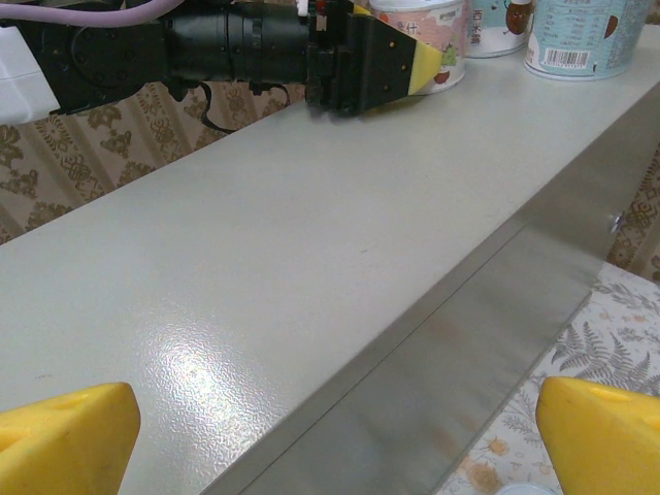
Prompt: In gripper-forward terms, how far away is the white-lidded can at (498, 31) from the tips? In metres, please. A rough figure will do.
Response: ~0.31 metres.

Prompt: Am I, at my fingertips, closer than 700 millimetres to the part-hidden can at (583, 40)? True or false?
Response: True.

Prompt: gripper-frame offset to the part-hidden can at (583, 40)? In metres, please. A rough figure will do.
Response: 0.18 metres right / 0.08 metres up / 0.24 metres forward.

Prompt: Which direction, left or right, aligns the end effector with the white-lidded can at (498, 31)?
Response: Right.

